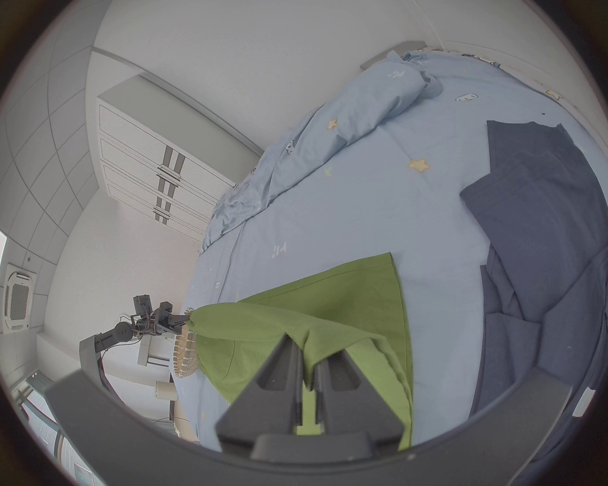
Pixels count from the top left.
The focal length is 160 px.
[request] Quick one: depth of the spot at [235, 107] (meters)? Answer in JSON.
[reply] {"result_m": 1.093}
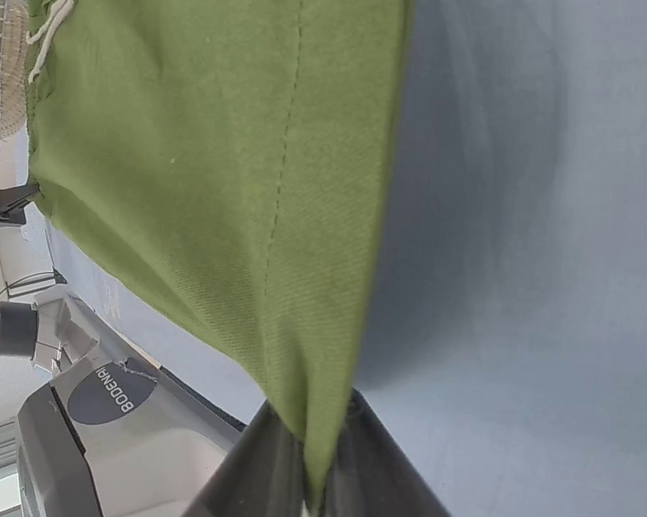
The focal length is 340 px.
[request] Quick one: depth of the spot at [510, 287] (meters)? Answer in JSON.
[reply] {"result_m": 0.070}
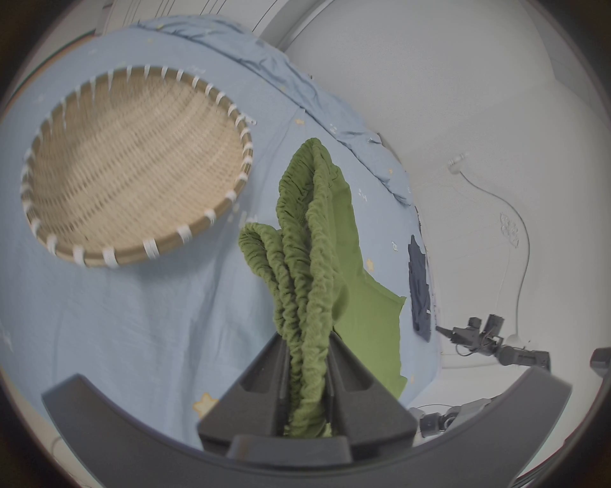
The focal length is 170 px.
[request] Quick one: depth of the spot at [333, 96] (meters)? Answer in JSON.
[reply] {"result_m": 0.599}
